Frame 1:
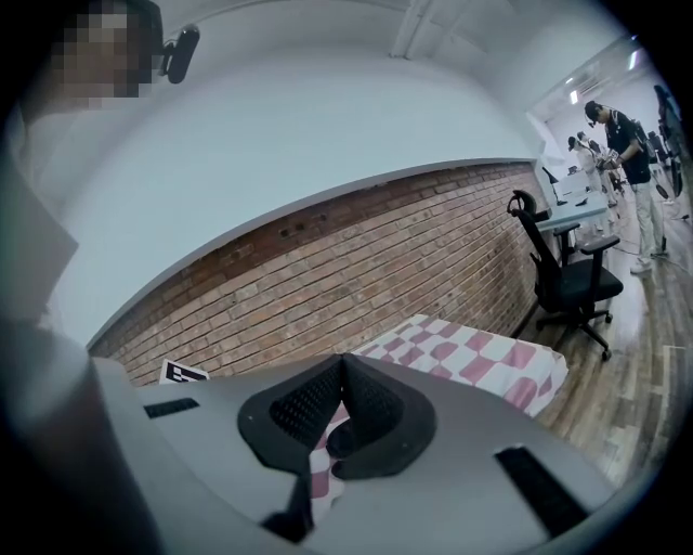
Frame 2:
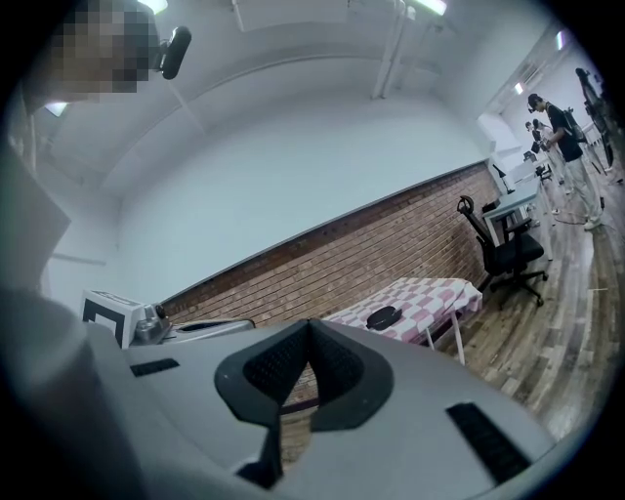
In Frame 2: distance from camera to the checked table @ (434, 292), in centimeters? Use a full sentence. The checked table @ (434, 292) lies at roughly 61.6 cm from the camera.
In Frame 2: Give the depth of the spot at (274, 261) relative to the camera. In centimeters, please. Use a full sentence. The z-distance from the camera to the spot at (274, 261) is 116.9 cm.
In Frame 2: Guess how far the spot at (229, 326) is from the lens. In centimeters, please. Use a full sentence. The picture puts the spot at (229, 326) at a depth of 13.0 cm.
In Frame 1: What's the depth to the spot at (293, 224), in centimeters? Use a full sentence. Measured from the camera, the spot at (293, 224) is 70.9 cm away.
